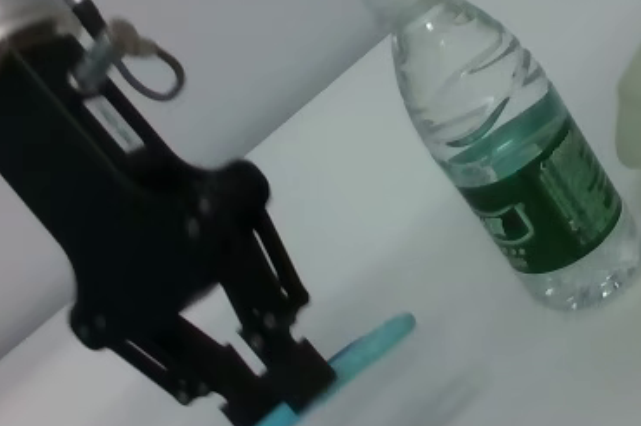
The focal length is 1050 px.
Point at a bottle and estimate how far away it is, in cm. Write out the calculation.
Pixel: (517, 174)
Edges: (436, 162), (553, 87)
Apparent size = √((553 − 436)² + (162 − 87)²) = 139 px
Real size ≈ 5.8 cm
Depth = focal length × real size / apparent size = 1050 × 5.8 / 139 = 43.8 cm
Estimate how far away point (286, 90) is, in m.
0.915
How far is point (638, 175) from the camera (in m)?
0.533
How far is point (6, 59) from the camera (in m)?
0.323
